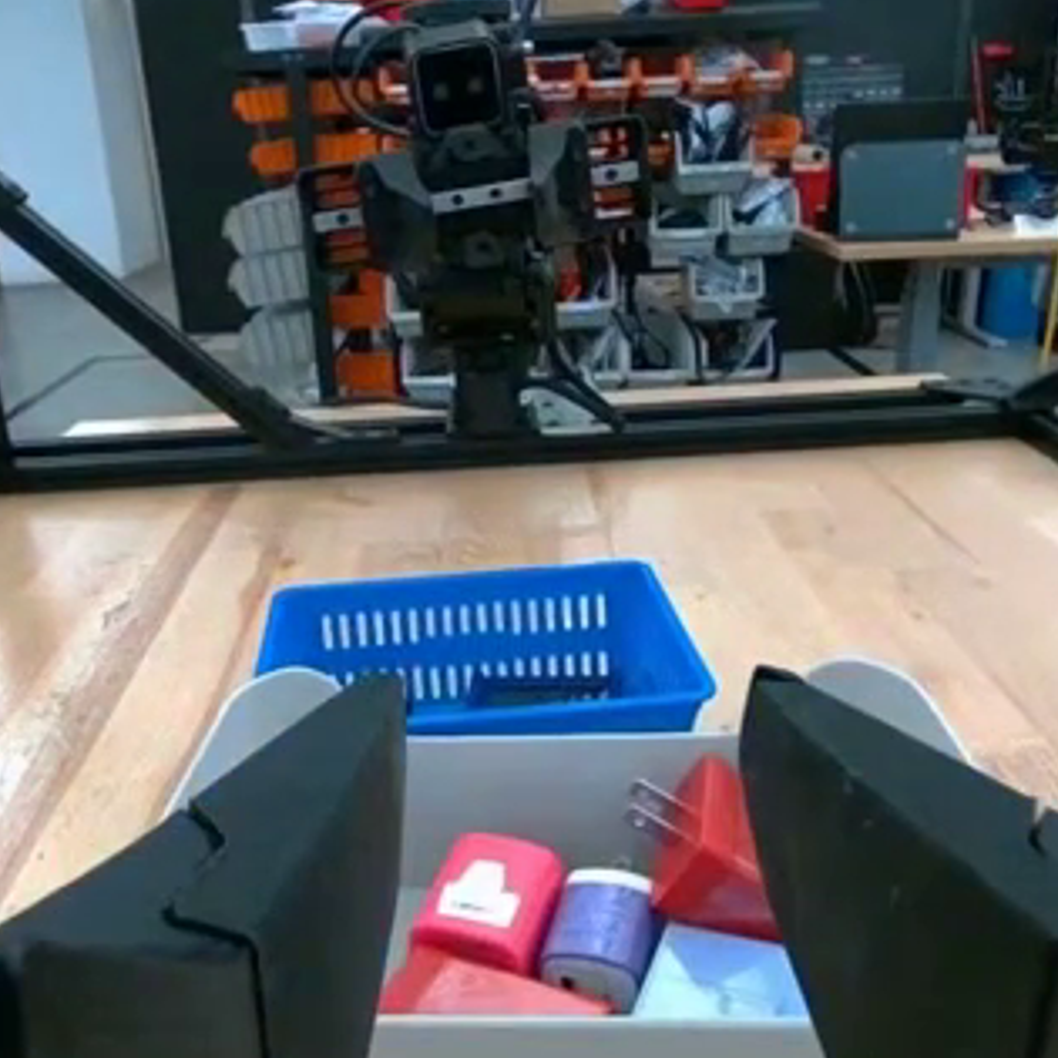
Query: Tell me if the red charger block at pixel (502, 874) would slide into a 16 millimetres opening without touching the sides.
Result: no
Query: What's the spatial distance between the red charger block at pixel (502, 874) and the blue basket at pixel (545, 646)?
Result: roughly 147 millimetres
